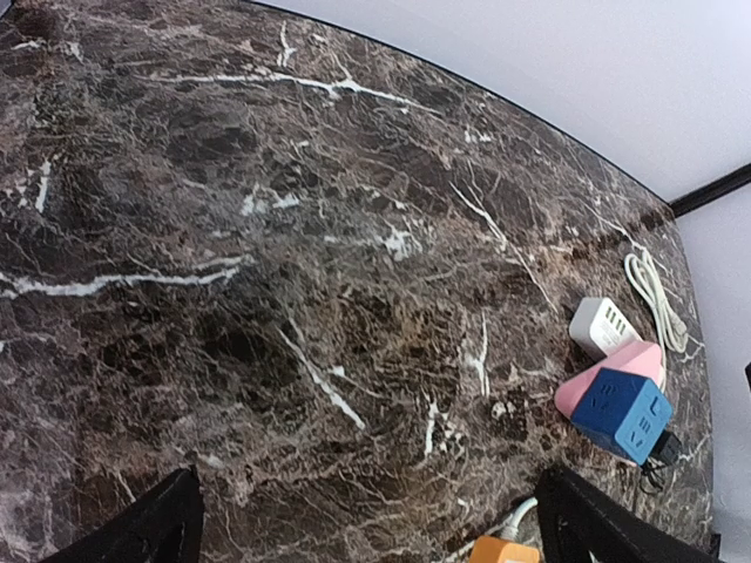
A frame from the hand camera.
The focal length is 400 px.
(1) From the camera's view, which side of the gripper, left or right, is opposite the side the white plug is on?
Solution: Left.
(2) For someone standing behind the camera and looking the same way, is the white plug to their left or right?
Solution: Right.
